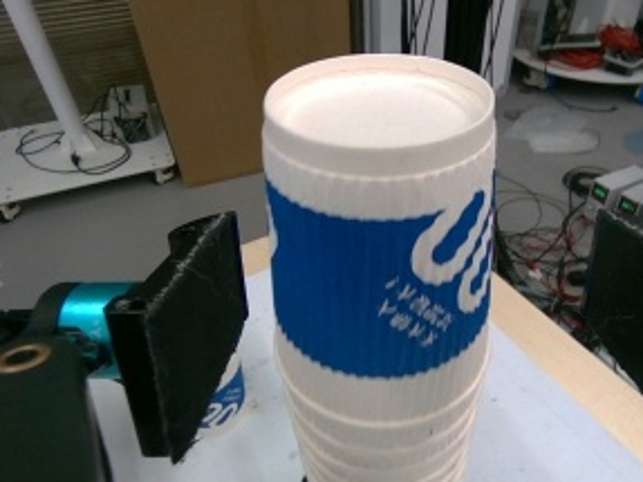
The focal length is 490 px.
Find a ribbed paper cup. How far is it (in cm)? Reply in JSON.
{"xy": [377, 135], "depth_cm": 10.8}
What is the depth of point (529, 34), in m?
2.630
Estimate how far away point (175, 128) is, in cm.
178.9
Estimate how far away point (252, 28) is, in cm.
167.1
